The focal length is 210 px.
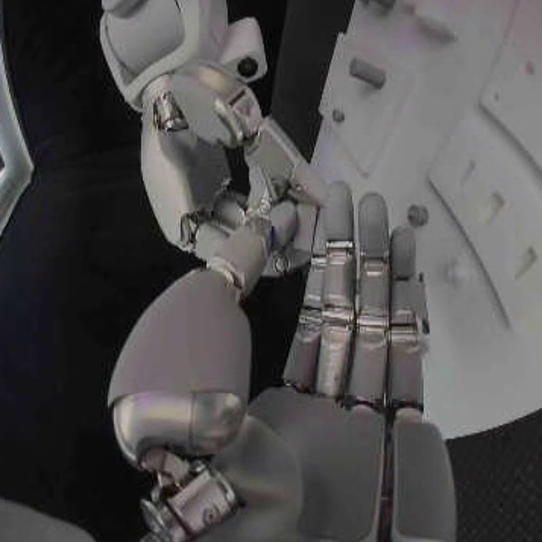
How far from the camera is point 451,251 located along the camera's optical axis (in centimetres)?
12.7

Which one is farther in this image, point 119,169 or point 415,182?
point 119,169

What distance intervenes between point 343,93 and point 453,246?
20.4 cm

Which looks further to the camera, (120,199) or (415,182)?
(120,199)

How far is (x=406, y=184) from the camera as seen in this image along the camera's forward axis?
168 millimetres

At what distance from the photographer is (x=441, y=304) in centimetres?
14.0

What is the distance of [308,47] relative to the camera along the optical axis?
31.6 centimetres

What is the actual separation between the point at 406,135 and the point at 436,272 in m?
0.107

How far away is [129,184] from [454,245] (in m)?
1.273

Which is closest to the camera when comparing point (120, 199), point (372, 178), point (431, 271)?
point (431, 271)

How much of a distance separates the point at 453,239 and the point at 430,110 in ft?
0.298

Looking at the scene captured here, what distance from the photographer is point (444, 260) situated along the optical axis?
5.33 inches

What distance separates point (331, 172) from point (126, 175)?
1.173 meters

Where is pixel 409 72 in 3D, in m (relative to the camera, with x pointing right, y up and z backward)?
(0.129, 0.150, -0.132)

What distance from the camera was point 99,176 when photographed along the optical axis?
930 mm

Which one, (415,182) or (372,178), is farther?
(372,178)

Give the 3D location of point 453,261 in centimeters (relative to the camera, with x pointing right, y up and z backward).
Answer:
(14.3, 0.6, -12.4)

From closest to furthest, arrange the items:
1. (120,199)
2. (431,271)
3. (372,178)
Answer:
1. (431,271)
2. (372,178)
3. (120,199)

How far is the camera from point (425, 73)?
0.386 ft

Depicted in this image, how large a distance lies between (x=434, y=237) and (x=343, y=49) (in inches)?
9.02

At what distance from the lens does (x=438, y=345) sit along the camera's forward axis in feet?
0.469

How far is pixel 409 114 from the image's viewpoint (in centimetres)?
14.6

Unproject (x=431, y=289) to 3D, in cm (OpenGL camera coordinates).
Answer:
(14.3, -1.3, -15.0)
